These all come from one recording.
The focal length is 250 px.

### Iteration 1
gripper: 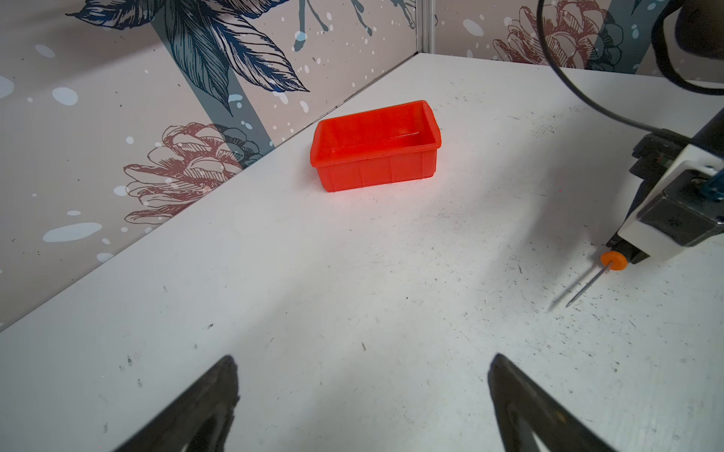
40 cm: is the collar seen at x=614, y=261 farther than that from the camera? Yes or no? no
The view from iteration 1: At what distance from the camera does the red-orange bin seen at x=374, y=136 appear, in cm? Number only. 49
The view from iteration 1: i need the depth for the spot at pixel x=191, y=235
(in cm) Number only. 43

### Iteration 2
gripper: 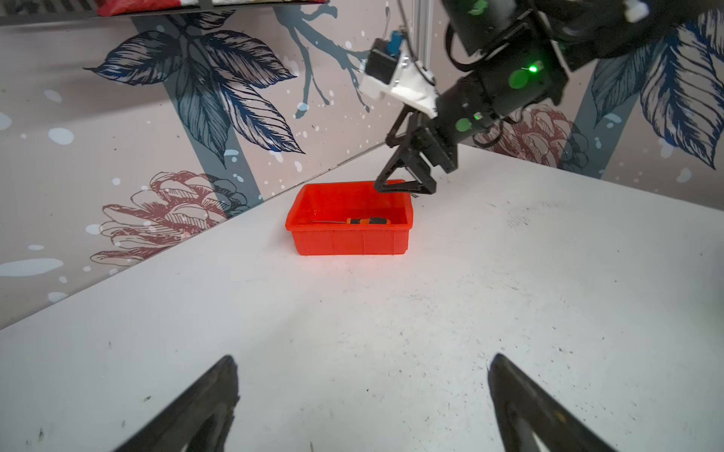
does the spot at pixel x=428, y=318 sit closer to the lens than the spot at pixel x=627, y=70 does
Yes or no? yes
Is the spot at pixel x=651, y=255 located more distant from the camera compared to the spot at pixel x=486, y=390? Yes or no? yes
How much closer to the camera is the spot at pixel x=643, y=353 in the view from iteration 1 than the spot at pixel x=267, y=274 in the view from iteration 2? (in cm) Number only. 19
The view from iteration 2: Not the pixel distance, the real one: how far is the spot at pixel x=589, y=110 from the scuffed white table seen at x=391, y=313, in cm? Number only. 60
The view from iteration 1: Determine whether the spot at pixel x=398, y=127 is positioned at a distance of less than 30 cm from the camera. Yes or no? no
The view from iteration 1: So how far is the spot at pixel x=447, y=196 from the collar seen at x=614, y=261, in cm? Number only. 19
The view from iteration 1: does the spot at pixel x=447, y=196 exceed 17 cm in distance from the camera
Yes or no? yes
